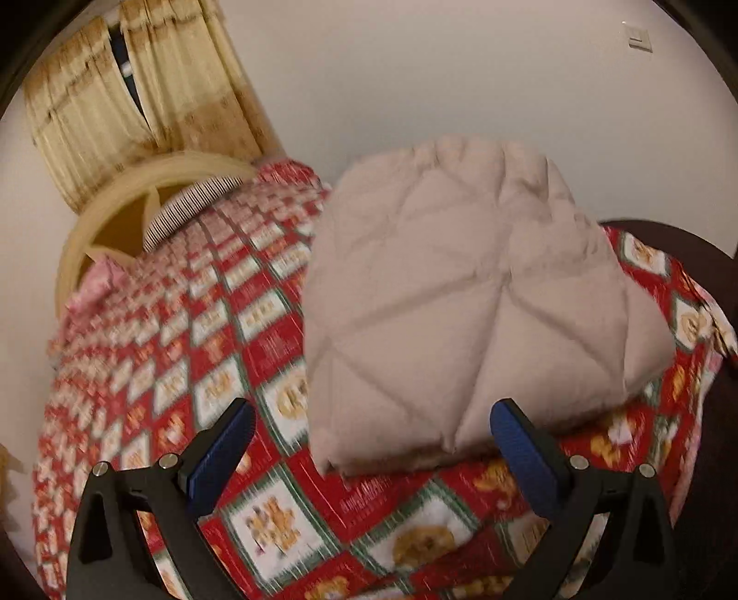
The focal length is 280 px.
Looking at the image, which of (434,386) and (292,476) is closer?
(434,386)

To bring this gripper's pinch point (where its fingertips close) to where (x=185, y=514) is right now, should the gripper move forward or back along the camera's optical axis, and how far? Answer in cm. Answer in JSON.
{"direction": "back", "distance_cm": 8.7}

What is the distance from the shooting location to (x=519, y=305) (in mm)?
137

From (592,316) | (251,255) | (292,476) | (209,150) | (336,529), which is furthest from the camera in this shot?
(209,150)

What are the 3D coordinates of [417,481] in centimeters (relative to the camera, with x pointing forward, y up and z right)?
(18.7, -12.4, 3.4)

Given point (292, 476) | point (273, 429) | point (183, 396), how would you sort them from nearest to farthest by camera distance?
1. point (292, 476)
2. point (273, 429)
3. point (183, 396)

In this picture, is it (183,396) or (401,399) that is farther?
(183,396)

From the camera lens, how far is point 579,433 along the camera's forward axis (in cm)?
16.0

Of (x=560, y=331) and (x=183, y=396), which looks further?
(x=183, y=396)

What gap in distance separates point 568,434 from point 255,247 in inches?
25.45

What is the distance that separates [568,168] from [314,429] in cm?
119.5

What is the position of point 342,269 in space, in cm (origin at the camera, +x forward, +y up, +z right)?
(21.5, 3.7, -2.3)

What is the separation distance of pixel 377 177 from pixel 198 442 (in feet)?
0.939

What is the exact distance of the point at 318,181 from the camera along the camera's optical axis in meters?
1.552

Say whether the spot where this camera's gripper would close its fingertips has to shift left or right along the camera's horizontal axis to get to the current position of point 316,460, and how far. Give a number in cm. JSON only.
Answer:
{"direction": "left", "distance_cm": 3.8}

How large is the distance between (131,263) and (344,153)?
1694mm

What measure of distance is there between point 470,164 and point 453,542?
313 mm

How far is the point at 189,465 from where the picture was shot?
0.199ft

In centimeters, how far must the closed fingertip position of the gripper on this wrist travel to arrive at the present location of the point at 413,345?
3.4

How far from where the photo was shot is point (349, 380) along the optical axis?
16.0cm

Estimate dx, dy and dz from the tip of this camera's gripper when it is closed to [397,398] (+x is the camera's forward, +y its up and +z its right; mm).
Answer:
(12, -7, 13)

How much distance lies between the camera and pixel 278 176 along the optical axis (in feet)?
4.820

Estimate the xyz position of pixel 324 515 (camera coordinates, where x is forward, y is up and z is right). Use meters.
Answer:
(0.182, -0.157, -0.038)

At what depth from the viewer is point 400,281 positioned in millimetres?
175

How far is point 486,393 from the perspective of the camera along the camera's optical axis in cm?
12.7

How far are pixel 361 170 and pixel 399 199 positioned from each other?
4.36 inches

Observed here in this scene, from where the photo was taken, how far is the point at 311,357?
20.5 cm
